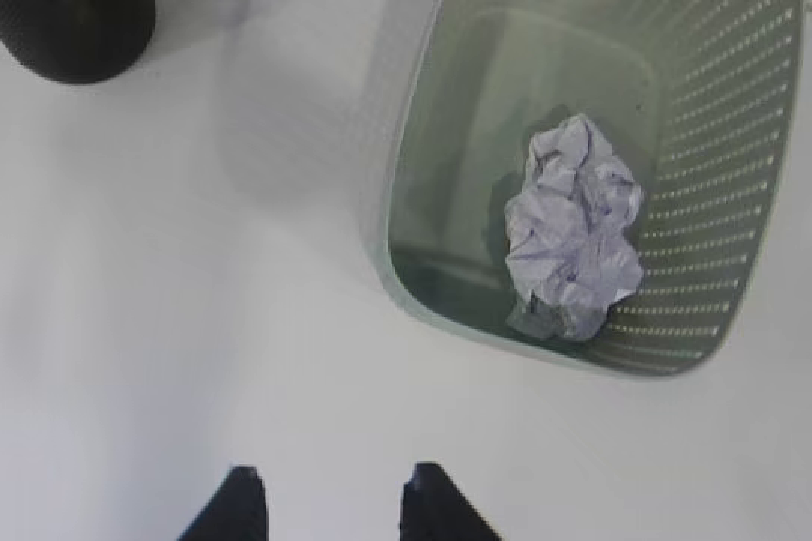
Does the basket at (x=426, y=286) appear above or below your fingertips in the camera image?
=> Above
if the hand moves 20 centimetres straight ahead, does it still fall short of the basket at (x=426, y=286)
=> Yes
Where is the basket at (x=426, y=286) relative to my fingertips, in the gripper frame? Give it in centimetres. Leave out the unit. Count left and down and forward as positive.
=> -5.3, 6.2, 25.4
